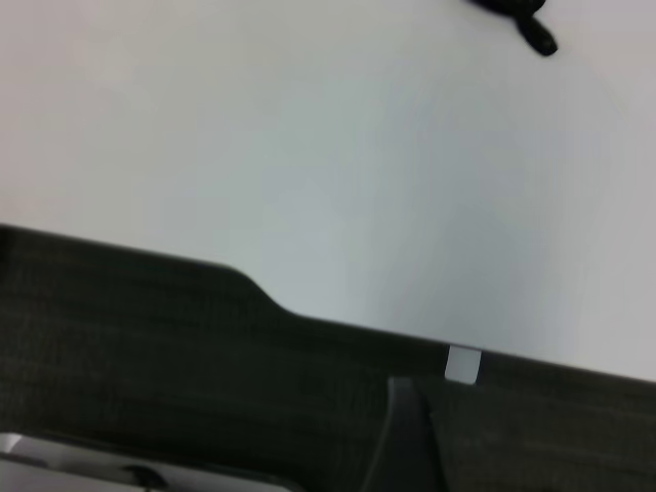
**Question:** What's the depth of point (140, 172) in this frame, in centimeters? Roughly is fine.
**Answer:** Looks like 46 cm.

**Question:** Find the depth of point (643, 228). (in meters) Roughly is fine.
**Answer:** Estimated at 0.44 m.

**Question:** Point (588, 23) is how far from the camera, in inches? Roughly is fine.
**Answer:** Estimated at 18 in.

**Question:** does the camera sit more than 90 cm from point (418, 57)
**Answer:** no

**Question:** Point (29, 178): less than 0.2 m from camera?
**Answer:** no

